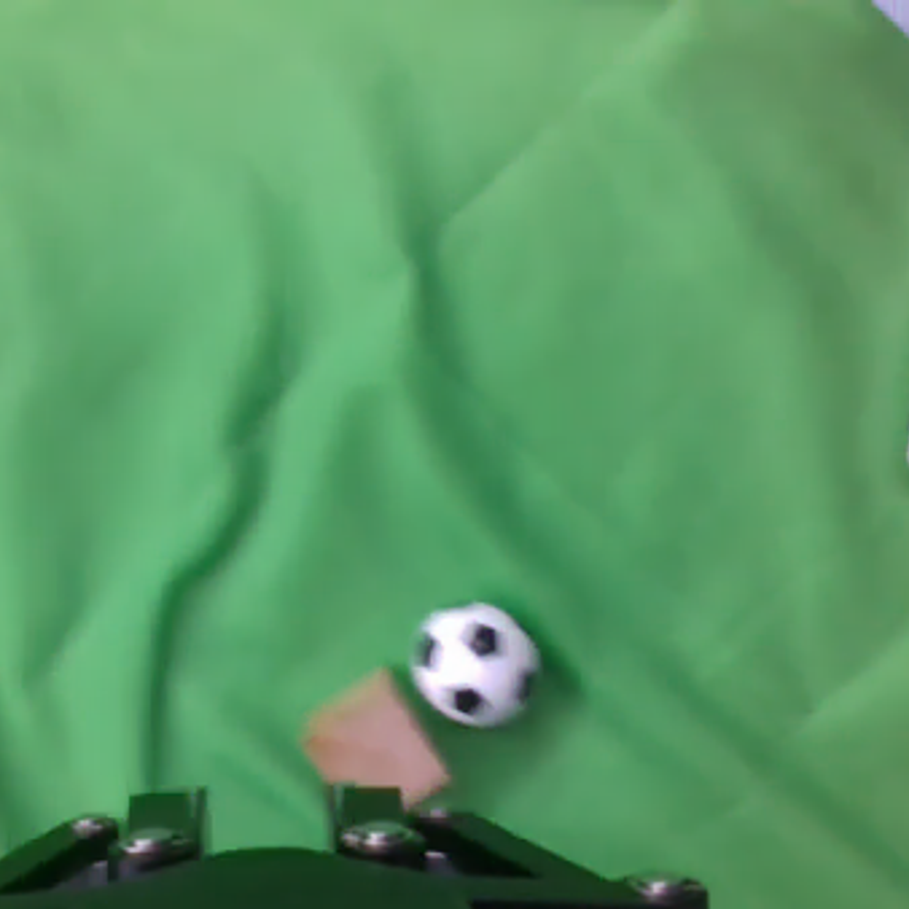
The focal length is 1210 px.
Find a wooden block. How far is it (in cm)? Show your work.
Position in the image: (367, 740)
Endpoints: (326, 780), (418, 725)
Apparent size = sqrt((418 - 326)^2 + (780 - 725)^2) = 107 px
Real size: about 3.1 cm
Distance from the camera = focal length * real size / apparent size = 1210 * 3.1 / 107 = 35.1 cm
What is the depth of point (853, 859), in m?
0.36
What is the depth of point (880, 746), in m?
0.36
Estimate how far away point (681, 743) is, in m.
0.37
